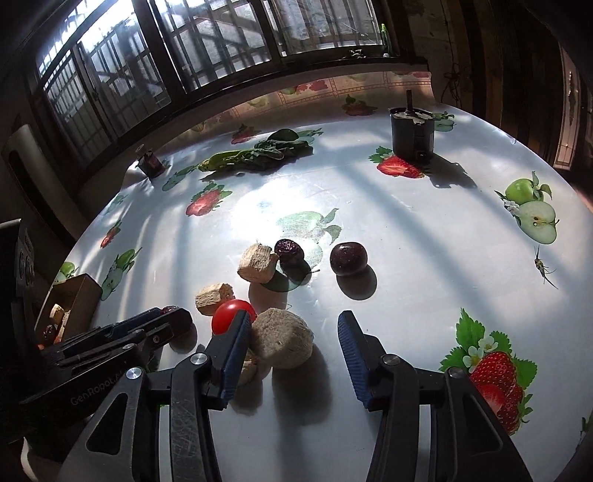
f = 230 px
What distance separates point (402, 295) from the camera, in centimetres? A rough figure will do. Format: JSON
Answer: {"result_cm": 14}
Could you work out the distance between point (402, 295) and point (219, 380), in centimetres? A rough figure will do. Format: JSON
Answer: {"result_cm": 12}
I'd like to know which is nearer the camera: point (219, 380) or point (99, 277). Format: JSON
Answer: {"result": "point (219, 380)"}
